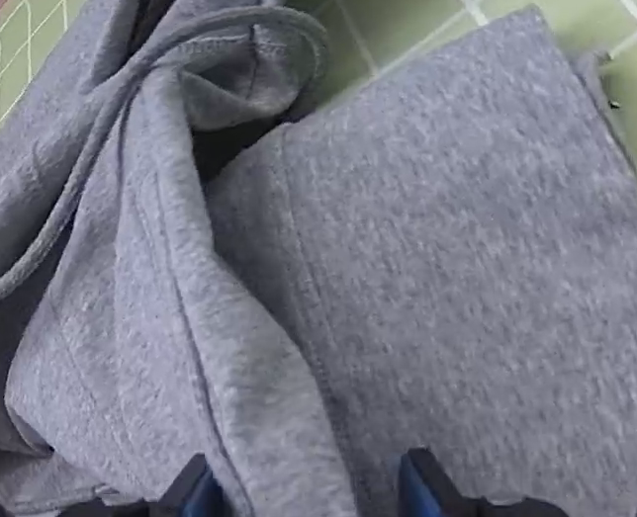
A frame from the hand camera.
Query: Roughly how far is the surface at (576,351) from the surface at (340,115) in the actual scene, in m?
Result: Roughly 0.09 m.
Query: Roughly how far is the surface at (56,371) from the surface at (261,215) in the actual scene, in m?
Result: Roughly 0.07 m.
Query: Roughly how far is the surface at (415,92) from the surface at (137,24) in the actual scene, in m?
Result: Roughly 0.10 m.
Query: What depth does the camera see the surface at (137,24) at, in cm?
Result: Roughly 24 cm.
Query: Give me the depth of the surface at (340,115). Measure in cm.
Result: Roughly 21 cm.
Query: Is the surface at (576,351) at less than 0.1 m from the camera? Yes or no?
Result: No.
